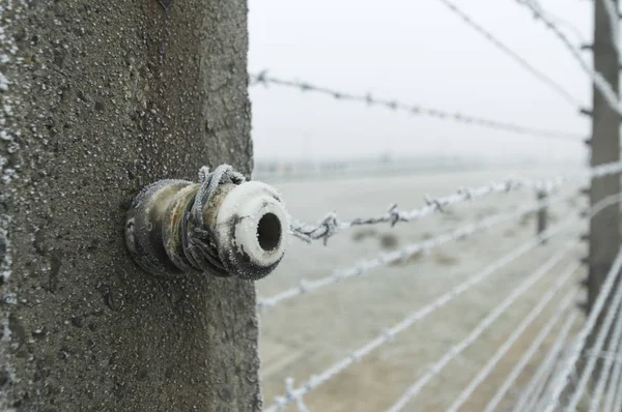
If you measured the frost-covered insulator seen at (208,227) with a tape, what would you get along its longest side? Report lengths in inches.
3.6 inches
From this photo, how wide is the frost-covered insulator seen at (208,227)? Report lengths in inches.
2.1 inches
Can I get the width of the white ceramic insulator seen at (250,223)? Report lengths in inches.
1.8 inches
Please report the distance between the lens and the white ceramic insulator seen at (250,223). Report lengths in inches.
16.0 inches
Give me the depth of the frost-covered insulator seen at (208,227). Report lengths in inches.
16.3 inches
